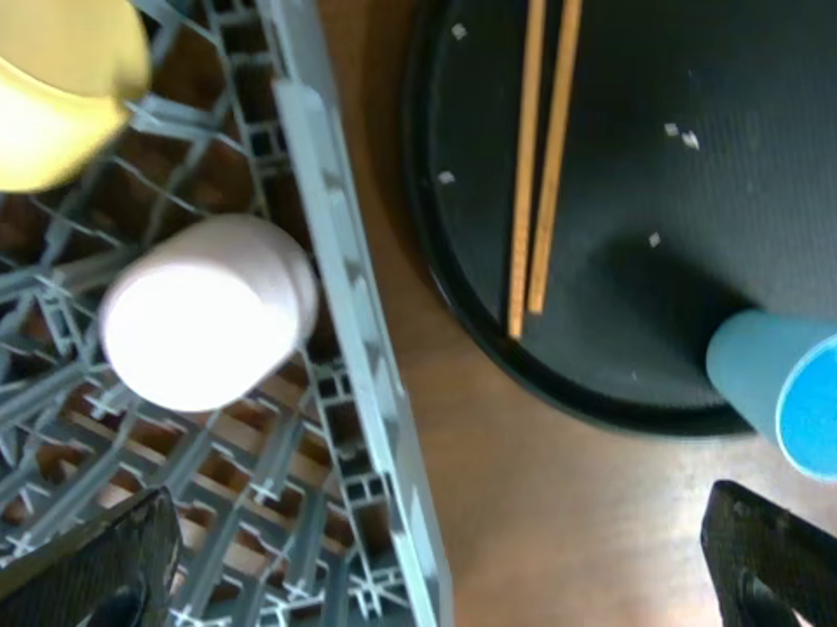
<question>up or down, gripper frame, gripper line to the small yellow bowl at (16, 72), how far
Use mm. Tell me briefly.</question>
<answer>Just 63mm up.</answer>
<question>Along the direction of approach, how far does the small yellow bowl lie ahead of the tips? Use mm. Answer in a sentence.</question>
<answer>I'd say 120mm.</answer>
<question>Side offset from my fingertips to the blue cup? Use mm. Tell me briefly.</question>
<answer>Looks like 213mm to the right.</answer>
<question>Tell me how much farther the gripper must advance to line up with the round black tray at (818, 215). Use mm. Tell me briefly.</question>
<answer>About 253mm, forward only.</answer>
